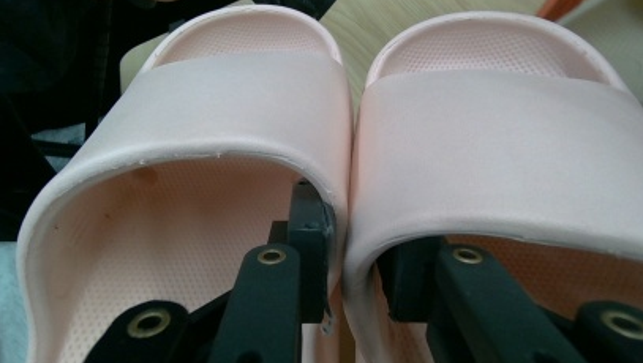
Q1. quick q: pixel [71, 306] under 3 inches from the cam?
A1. No

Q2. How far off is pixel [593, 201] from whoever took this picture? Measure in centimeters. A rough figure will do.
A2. 7 centimeters

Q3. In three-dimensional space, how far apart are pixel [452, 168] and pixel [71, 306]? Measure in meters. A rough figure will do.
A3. 0.12 meters

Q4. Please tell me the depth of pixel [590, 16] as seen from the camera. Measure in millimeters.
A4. 196 millimeters

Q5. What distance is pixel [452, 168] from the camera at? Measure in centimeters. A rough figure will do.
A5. 8 centimeters

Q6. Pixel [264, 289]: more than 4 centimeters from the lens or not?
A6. Yes

